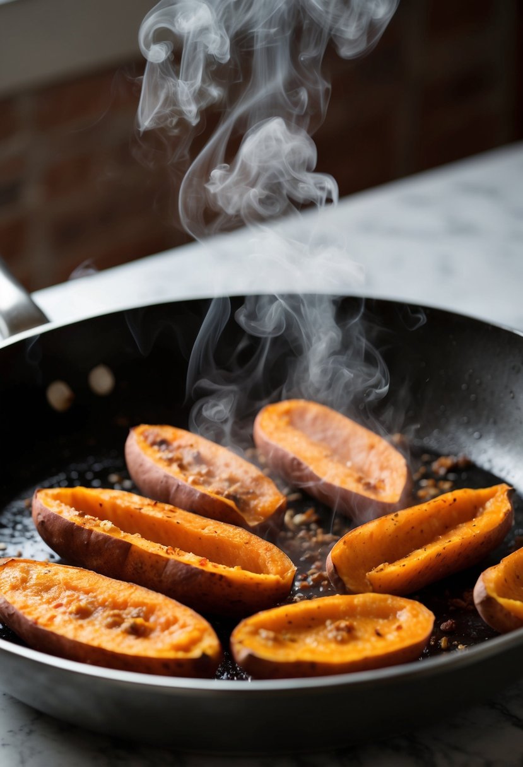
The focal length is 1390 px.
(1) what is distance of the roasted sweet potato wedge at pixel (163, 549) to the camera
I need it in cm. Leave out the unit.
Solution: 58.5
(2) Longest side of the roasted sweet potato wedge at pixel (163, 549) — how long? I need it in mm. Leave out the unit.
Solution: 115
